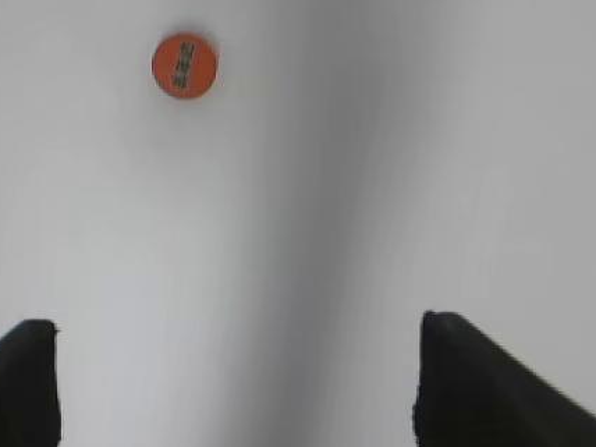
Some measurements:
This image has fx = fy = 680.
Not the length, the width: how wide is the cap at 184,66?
about 1.2 in
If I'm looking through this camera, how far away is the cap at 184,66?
about 11.8 in
